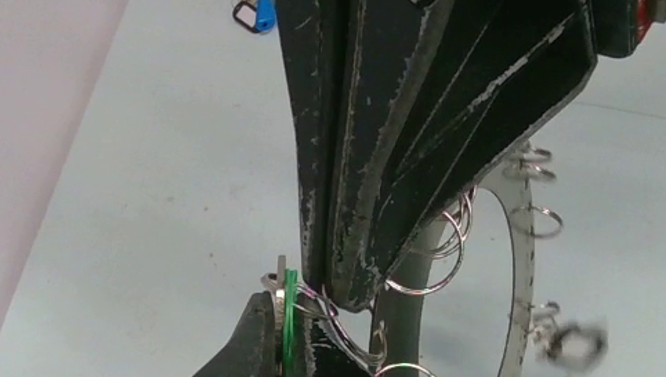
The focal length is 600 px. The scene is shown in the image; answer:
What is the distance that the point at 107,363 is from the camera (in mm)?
568

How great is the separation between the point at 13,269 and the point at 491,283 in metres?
0.557

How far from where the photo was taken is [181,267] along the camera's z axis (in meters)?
0.556

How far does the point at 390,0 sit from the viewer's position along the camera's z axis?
0.323ft

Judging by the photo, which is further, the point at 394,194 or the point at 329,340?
the point at 394,194

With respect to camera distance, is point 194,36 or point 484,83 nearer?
point 484,83

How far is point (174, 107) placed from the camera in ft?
2.047

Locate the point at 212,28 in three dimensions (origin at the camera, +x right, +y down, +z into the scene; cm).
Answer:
(-12.8, -16.8, 63.1)

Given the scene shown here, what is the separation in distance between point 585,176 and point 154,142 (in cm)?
42.1

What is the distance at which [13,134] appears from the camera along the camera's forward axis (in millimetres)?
646

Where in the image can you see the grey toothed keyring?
[525, 300]

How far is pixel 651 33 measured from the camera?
1.344ft

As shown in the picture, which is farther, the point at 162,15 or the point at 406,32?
the point at 162,15

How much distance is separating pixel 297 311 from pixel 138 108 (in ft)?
1.900

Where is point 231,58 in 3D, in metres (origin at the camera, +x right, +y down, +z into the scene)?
(-0.103, -0.130, 0.604)

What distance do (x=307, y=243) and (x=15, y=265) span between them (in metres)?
0.661

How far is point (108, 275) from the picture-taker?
0.603 m

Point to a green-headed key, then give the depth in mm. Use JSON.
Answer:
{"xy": [289, 339], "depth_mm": 109}

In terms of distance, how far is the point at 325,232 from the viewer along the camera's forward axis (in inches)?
5.26
